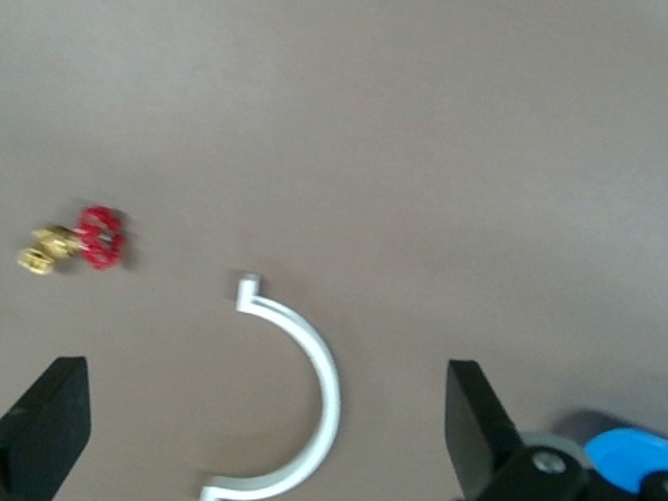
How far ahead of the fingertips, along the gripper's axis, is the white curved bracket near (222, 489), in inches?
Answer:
Roughly 12.0 in ahead of the tips.
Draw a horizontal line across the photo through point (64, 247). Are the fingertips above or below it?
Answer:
In the photo, the fingertips are below point (64, 247).
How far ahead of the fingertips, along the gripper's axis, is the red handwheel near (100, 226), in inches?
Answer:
Roughly 12.3 in ahead of the tips.
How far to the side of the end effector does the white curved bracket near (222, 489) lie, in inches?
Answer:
Something like 2.2 in to the left.
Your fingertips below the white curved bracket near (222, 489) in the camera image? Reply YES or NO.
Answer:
NO.
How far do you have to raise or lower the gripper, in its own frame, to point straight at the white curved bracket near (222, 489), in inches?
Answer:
The gripper should go 9.0 in down.
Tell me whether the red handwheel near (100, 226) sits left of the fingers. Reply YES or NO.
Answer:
YES
